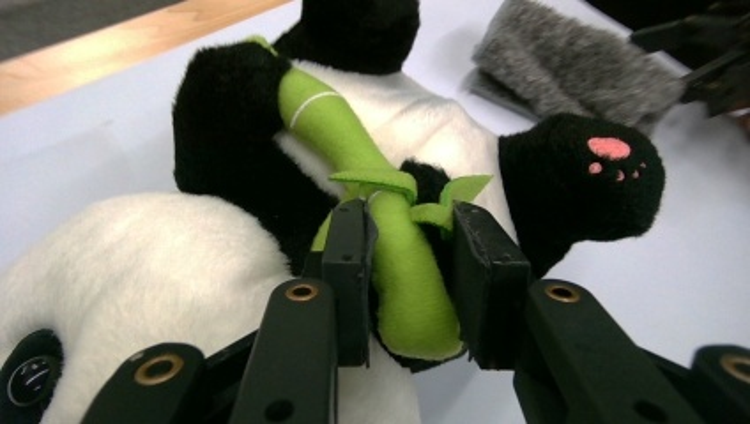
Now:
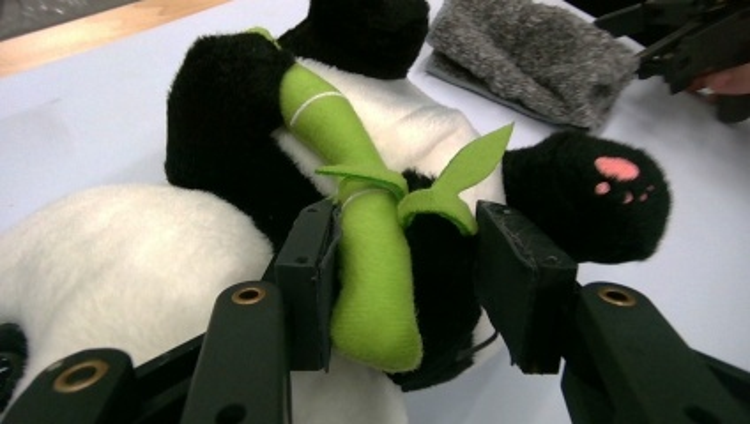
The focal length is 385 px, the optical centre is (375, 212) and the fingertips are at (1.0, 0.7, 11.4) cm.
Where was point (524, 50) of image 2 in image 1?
[569, 72]
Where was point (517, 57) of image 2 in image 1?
[561, 78]
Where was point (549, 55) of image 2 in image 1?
[594, 79]
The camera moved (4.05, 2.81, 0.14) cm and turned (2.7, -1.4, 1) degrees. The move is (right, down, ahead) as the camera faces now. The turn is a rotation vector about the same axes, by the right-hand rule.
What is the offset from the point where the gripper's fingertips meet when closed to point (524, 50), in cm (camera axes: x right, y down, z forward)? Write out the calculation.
Match in image 1: (569, 72)
Lens distortion: small
Corrected for the turn = (569, 72) rotated by (-2.7, 1.4, -1) degrees = (575, 87)
Disparity in x = 575 − 524 = 51 px
Pixels from centre = 575 − 375 = 200 px
Depth = (focal length × move right − pixels from centre × move ahead) / disparity = (385 × 4.05 − 200 × 0.14) / 51 = (1559.25 − 28) / 51 = 1531.25 / 51 = 30.0 cm
Right of the camera = (x − centre x) × depth / focal length = (524 − 375) × 30.0 / 385 = 11.6 cm
Down from the camera = (y − centre y) × depth / focal length = (50 − 212) × 30.0 / 385 = -12.6 cm
From the fingertips = (right, down, depth) − fingertips = (11.6, -12.6, 30.0) − (1.0, 0.7, 11.4) = (10.6, -13.3, 18.6) cm
Would closing now pinch that exact spot? no
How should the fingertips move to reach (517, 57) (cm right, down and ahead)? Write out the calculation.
Match in image 1: (561, 78)
Lens distortion: small
Corrected for the turn = (561, 78) rotated by (-2.7, 1.4, -1) degrees = (568, 93)
Disparity in x = 568 − 517 = 51 px
Pixels from centre = 568 − 375 = 193 px
Depth = (focal length × move right − pixels from centre × move ahead) / disparity = (385 × 4.05 − 193 × 0.14) / 51 = (1559.25 − 27.02) / 51 = 1532.23 / 51 = 30.0 cm
Right of the camera ≈ 11.2 cm
Down from the camera ≈ -12.2 cm
From the fingertips = (right, down, depth) − fingertips = (11.2, -12.2, 30.0) − (1.0, 0.7, 11.4) = (10.2, -12.9, 18.6) cm
Would closing now pinch that exact spot? no
